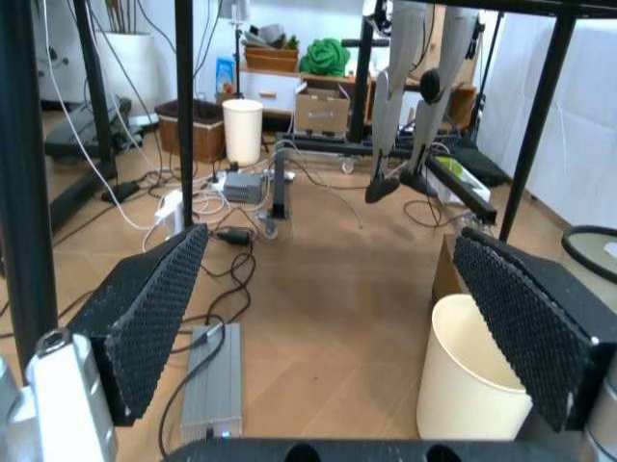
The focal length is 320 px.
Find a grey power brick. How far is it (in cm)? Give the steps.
Position in the image: (214, 384)
Edge pixels: (187, 383), (242, 383)
Size in the image = 242 − 187 = 55 px
Actual size ≈ 13.5 cm
Distance = focal length × actual size / size in the image = 320 × 13.5 / 55 = 78.5 cm
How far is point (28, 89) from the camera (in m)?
0.333
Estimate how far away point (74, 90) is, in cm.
247.9
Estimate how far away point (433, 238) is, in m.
1.507
